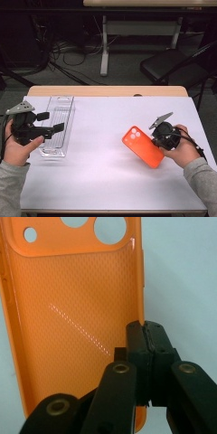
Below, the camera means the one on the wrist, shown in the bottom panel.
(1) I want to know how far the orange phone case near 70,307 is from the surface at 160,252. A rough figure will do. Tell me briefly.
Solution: Somewhere around 14 centimeters.
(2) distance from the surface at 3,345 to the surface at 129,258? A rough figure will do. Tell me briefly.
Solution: Around 14 centimeters.
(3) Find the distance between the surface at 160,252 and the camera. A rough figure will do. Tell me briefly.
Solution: 20 centimeters, roughly.
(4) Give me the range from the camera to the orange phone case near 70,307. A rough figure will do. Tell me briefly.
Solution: Roughly 10 centimeters from the viewpoint.
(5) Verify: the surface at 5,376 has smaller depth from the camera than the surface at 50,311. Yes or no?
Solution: no
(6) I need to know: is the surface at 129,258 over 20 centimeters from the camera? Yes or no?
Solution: no
